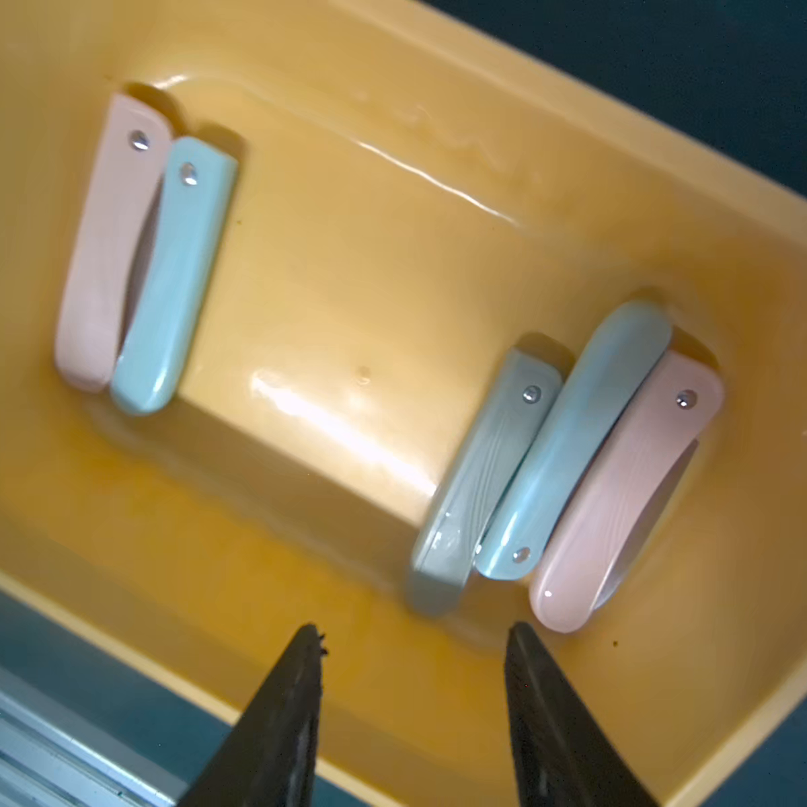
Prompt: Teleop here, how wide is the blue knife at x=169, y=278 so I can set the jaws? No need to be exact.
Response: 2 centimeters.

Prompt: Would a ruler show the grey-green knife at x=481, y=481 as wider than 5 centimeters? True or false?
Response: False.

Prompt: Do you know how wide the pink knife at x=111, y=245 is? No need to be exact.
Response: 2 centimeters.

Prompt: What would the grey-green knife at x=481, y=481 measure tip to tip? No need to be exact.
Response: 10 centimeters.

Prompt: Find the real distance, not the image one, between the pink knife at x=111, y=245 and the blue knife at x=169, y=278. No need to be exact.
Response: 2 centimeters.

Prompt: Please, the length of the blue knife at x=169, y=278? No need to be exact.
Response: 9 centimeters.

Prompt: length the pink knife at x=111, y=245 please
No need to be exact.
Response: 10 centimeters.

